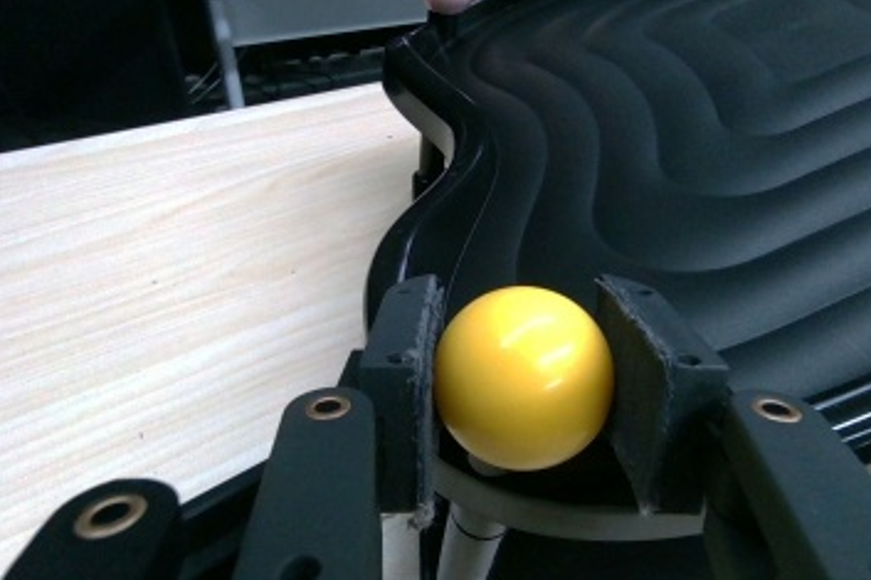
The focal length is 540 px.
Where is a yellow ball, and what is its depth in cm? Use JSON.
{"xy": [524, 361], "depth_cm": 8.5}
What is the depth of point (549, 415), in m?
0.083
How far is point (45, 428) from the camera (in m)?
0.215
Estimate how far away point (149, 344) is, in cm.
24.9
